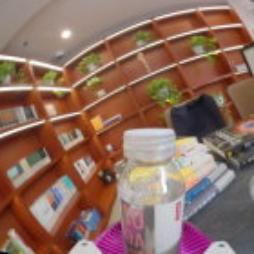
* **the grey table at (247, 225) depth (from camera):** 6.1 in
* **point (236, 86) depth (from camera):** 35.1 in
* **point (178, 71) depth (from camera):** 89.5 in
* **point (109, 214) depth (from camera):** 73.6 in
* **point (175, 231) depth (from camera):** 3.2 in
